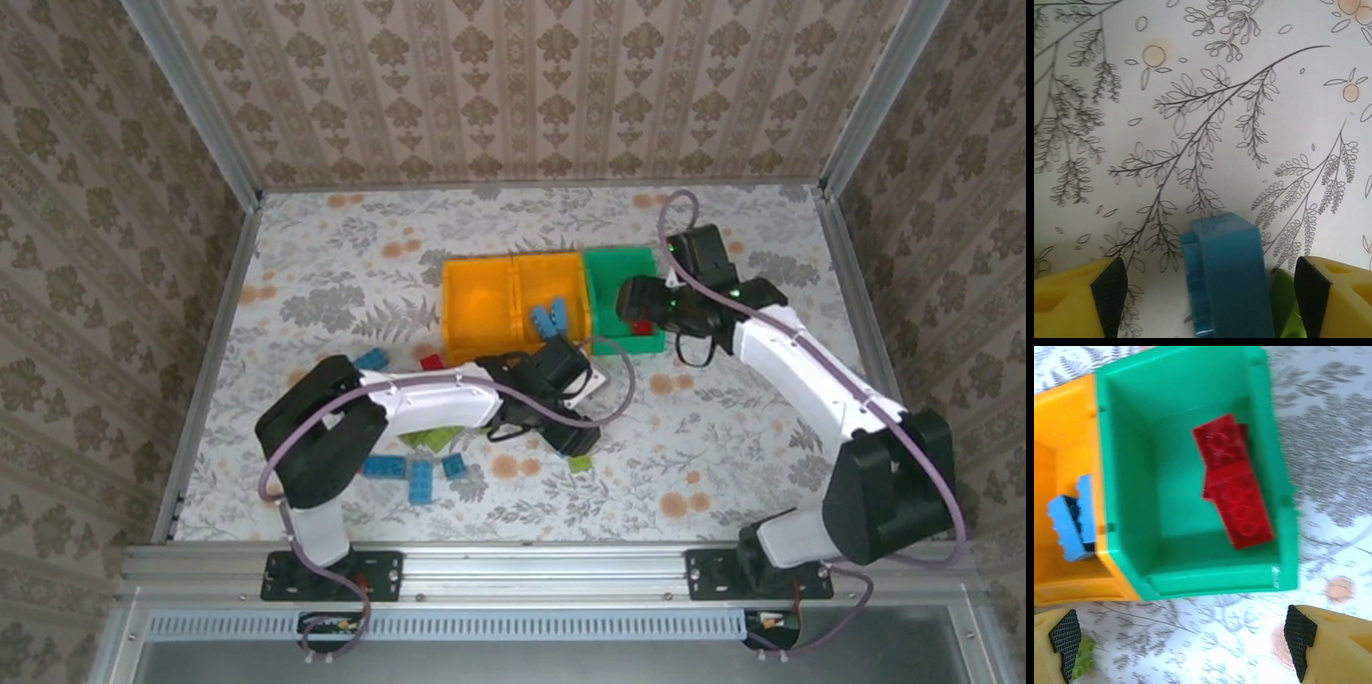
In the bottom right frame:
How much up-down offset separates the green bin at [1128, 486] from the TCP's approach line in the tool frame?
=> 3 millimetres up.
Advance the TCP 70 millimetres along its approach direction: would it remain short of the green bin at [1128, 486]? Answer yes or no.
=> Yes.
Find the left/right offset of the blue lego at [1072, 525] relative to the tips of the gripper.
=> 99 millimetres left.
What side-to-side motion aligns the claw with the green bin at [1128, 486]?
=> 38 millimetres left.
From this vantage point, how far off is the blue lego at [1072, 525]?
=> 254 millimetres.
